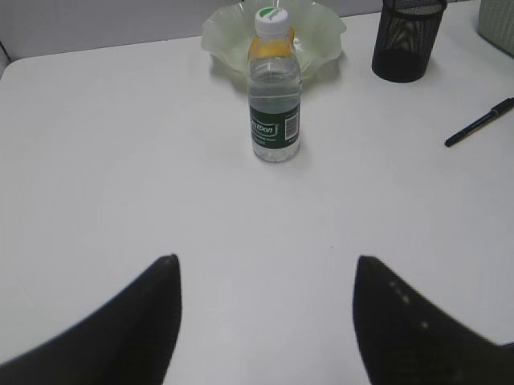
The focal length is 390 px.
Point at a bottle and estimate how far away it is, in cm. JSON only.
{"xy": [273, 96], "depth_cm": 40.7}
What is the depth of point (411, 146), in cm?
48.9
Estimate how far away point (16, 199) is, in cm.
46.0
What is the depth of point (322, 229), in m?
0.414
